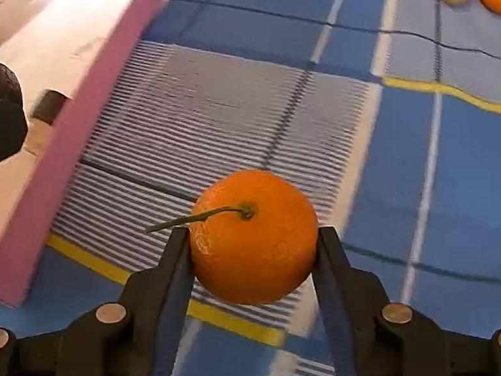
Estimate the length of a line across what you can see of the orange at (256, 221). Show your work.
True size ≈ 3.8 cm
Edge pixels: (200, 282), (292, 184)
Size in pixels = √((292 − 200)² + (282 − 184)²) = 134 px
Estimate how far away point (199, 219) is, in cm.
10.6
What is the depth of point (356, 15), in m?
0.265
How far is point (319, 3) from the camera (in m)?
0.279
